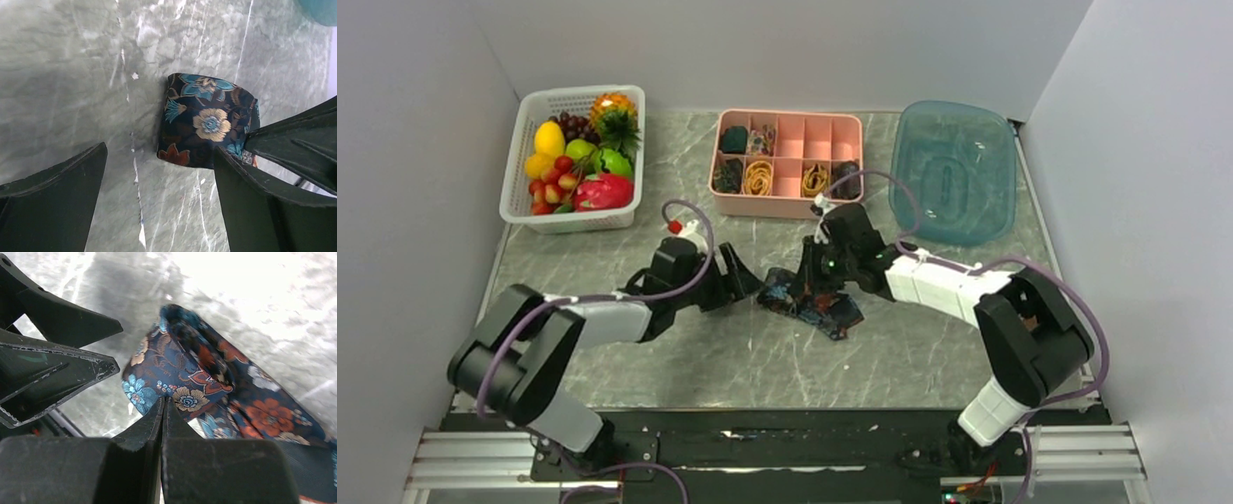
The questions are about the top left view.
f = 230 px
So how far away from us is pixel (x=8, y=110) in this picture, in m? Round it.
I'd say 0.12 meters.
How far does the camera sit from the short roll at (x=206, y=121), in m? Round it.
Around 0.17 meters.
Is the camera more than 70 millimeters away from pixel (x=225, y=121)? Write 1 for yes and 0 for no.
1
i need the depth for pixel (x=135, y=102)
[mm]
Roughly 176 millimeters.
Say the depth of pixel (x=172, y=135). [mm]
The camera is 175 millimeters from pixel (x=172, y=135).
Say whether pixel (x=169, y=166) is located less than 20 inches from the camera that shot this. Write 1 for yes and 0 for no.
1
